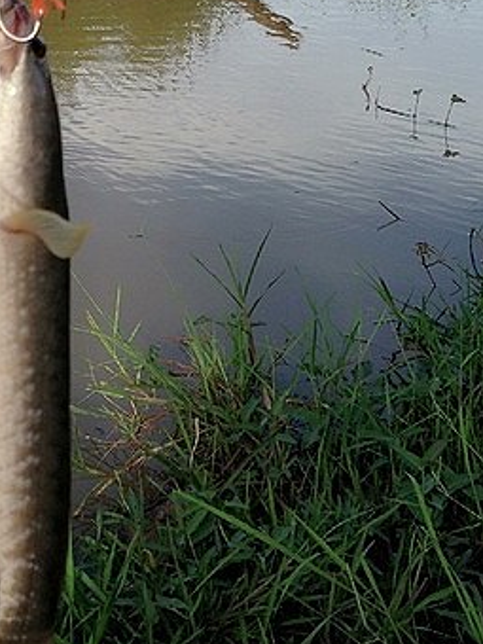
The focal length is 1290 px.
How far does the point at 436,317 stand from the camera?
155 inches

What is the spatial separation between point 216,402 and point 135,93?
315 centimetres

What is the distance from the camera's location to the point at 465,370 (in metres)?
3.21

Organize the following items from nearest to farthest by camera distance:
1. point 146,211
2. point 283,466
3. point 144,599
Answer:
1. point 144,599
2. point 283,466
3. point 146,211

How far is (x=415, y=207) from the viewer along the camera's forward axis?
483 cm

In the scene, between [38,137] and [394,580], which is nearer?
[38,137]

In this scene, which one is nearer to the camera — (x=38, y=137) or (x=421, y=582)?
(x=38, y=137)

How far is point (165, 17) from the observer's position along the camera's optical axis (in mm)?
7271

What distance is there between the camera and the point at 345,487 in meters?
2.90

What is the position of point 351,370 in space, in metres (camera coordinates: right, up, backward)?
(0.29, -0.12, -3.52)

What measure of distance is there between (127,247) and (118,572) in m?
1.94

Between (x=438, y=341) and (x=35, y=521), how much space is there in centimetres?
230

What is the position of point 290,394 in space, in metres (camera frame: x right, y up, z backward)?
(0.11, -0.17, -3.14)

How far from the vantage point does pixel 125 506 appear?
283 cm

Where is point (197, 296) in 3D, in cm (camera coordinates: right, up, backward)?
(-14, 8, -415)

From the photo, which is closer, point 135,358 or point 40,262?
point 40,262

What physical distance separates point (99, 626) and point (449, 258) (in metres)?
2.50

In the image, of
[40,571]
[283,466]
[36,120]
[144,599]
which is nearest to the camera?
[36,120]

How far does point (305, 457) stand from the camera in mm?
3027

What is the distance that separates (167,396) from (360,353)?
510 mm

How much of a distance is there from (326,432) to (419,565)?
1.57ft

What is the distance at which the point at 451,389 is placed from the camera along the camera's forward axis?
3.14 m

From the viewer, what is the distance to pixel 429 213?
479 cm
